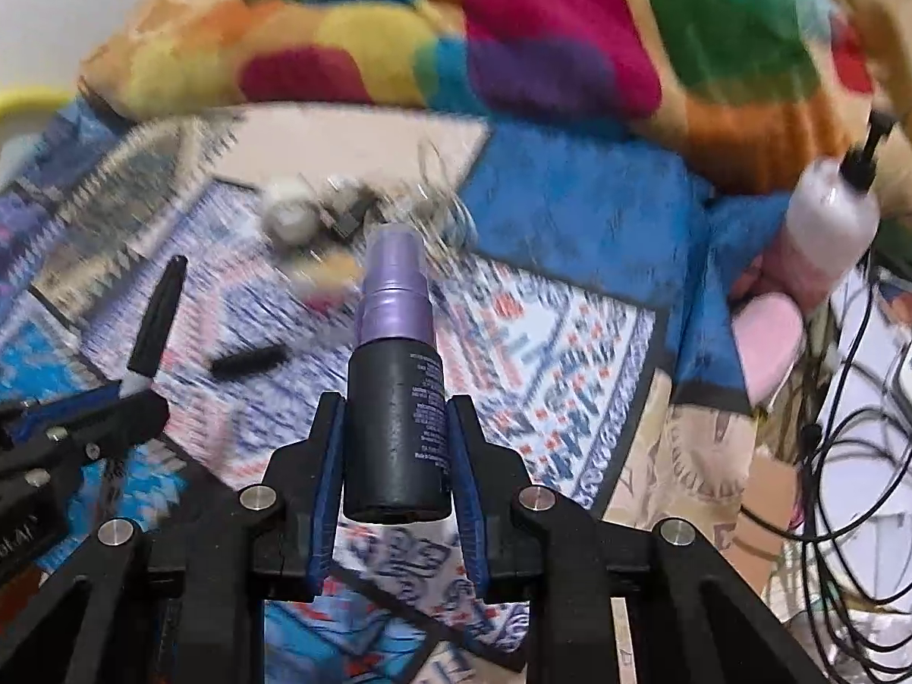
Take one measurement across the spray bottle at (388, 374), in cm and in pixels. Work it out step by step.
Physical size ≈ 2.5 cm
Edges: (347, 376), (443, 372)
Size in pixels = √((443 - 347)² + (376 - 372)²) = 96 px
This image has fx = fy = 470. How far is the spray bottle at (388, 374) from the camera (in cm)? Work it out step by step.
Depth = focal length × physical size / size in pixels = 470 × 2.5 / 96 = 12.2 cm
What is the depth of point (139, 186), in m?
0.39
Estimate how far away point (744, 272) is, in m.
0.26
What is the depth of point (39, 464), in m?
0.10
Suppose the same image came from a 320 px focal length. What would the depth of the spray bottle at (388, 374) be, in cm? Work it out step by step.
Depth = focal length × physical size / size in pixels = 320 × 2.5 / 96 = 8.3 cm
